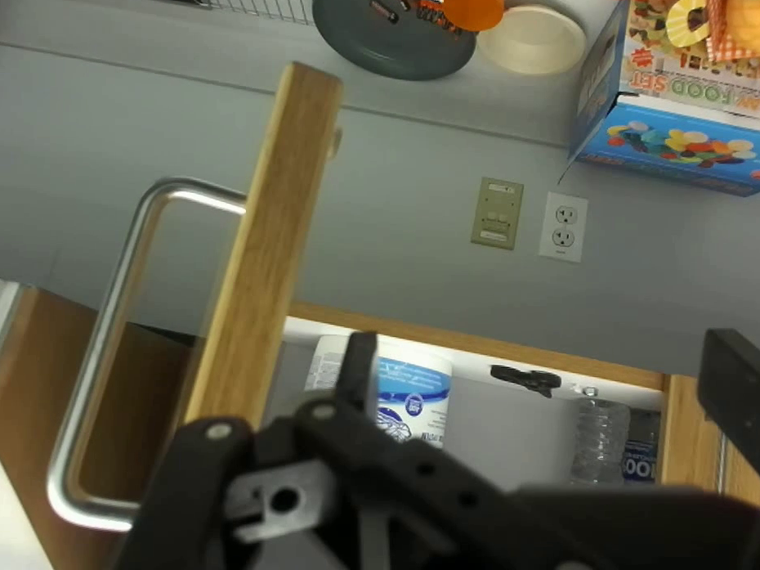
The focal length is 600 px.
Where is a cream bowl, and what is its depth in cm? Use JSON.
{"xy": [530, 40], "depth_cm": 92.2}
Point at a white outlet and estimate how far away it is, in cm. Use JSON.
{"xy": [563, 227], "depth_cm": 99.1}
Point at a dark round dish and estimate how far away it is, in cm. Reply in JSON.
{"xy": [383, 47], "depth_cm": 98.5}
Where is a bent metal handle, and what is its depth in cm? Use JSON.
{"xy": [103, 334], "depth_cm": 18.2}
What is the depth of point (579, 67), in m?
0.963
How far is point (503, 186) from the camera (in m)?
1.014
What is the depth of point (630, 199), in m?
1.006
